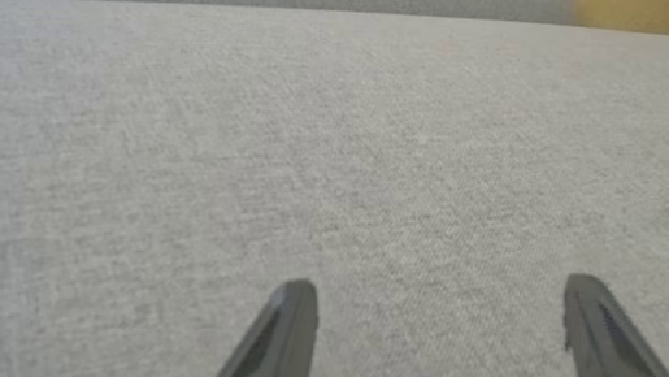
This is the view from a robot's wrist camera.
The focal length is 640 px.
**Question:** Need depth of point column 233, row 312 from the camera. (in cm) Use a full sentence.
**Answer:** The distance between the camera and point column 233, row 312 comes out to 12.5 centimeters.

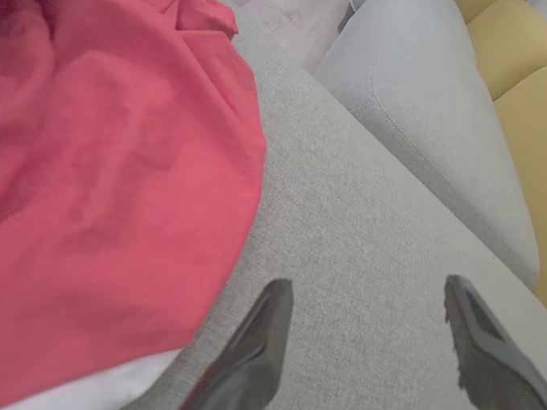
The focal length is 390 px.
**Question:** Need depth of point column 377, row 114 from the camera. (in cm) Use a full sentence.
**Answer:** The distance between the camera and point column 377, row 114 comes out to 61.4 centimeters.

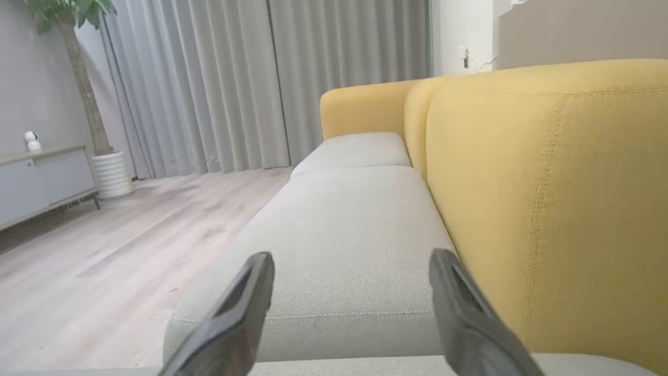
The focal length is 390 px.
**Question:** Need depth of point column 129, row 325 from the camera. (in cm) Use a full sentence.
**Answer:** The distance between the camera and point column 129, row 325 comes out to 130.4 centimeters.

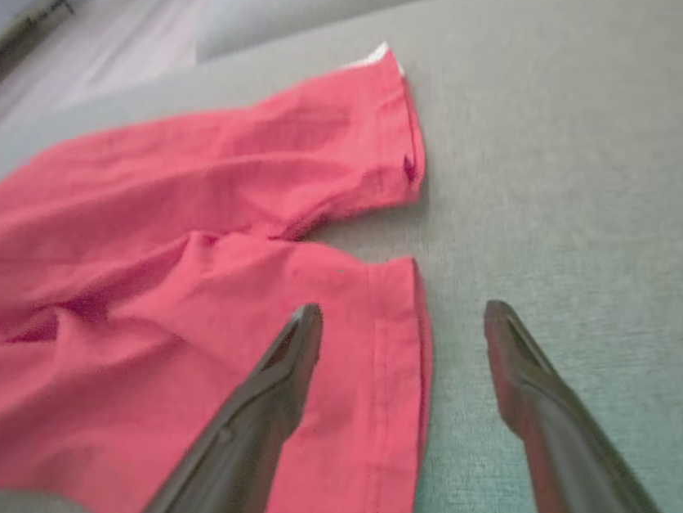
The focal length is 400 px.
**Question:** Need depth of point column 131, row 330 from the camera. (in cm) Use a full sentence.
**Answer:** The distance between the camera and point column 131, row 330 comes out to 19.1 centimeters.

